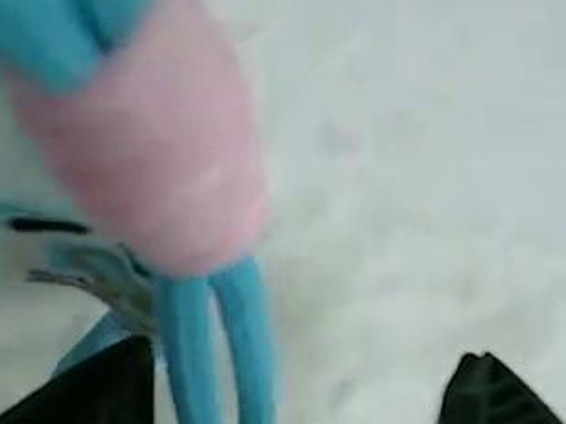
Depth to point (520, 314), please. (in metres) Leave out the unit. 0.200
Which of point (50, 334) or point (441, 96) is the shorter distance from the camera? point (50, 334)
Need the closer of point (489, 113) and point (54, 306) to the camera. point (54, 306)
